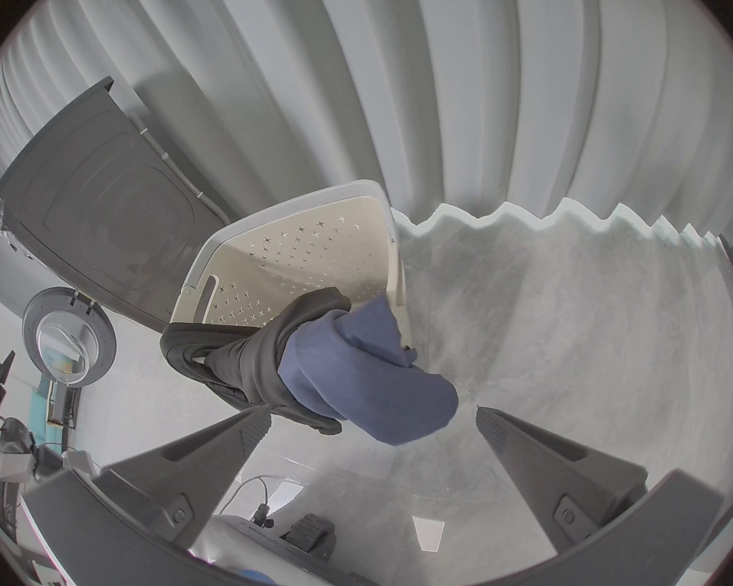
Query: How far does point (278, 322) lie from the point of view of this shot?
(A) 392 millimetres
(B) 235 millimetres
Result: (B) 235 millimetres
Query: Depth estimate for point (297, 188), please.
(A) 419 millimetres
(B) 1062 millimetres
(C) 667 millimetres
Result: (C) 667 millimetres
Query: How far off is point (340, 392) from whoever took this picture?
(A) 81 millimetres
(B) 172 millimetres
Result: (B) 172 millimetres
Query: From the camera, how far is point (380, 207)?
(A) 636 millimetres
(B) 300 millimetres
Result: (B) 300 millimetres
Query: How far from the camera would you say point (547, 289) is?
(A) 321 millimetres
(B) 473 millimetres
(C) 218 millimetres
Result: (B) 473 millimetres
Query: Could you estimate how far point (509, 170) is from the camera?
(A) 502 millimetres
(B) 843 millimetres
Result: (A) 502 millimetres
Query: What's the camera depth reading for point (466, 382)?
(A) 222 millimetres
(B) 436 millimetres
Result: (B) 436 millimetres
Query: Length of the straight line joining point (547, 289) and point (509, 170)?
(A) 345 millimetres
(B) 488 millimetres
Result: (A) 345 millimetres
